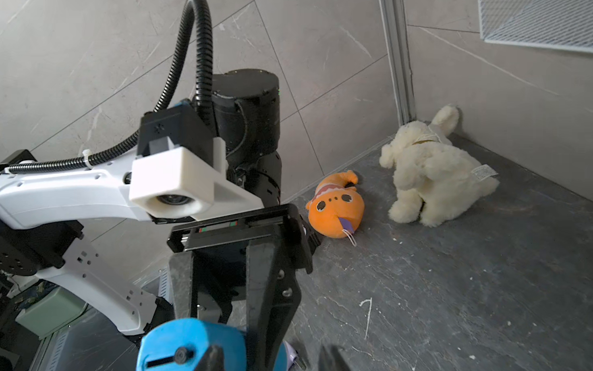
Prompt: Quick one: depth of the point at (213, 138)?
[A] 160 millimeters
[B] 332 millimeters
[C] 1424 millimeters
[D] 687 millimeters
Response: A

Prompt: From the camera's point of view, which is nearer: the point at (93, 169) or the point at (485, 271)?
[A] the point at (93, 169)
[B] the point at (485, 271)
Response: A

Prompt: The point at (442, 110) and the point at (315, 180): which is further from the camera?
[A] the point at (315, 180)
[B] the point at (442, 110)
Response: A

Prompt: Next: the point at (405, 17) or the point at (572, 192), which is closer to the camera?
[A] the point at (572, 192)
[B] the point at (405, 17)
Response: A

